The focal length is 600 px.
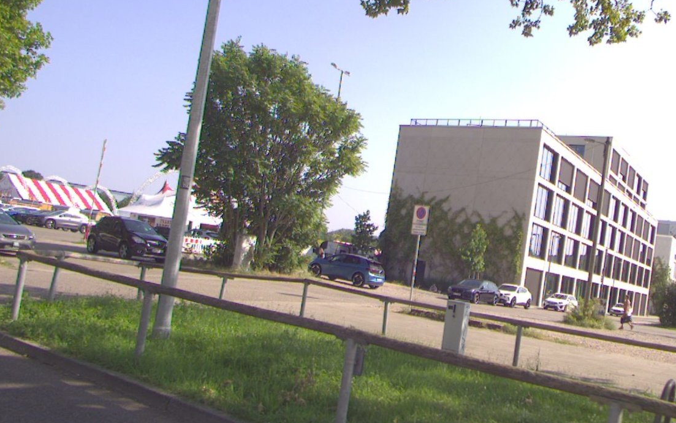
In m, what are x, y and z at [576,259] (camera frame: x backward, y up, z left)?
(-59.33, -4.71, -24.51)

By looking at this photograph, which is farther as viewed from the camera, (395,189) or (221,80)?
(395,189)

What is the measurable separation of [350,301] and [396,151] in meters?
39.8

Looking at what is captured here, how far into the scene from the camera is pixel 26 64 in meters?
27.0

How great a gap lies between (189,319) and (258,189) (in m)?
18.7

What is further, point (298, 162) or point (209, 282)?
point (298, 162)

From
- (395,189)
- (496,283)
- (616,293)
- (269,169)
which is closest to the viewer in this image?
(269,169)

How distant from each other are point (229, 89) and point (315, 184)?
5646mm

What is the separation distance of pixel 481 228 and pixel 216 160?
2288 centimetres

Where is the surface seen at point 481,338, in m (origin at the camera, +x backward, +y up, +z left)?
(-12.84, -2.68, -3.13)

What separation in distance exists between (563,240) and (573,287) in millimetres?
6279

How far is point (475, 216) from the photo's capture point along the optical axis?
5172 centimetres

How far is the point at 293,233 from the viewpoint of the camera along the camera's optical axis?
95.7 ft

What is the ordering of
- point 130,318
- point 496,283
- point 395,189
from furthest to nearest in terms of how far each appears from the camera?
point 395,189, point 496,283, point 130,318

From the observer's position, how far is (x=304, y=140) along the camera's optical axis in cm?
2681

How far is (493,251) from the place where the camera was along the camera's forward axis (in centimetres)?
4997

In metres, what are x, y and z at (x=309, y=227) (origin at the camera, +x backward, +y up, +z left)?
(-30.39, -0.80, 1.29)

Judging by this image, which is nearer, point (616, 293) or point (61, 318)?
point (61, 318)

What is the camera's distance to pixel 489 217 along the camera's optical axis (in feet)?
167

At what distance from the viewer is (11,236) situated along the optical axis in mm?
20544

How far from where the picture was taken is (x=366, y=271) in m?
31.2

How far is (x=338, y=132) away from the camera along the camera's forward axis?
89.5ft

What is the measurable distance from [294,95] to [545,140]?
3076 cm
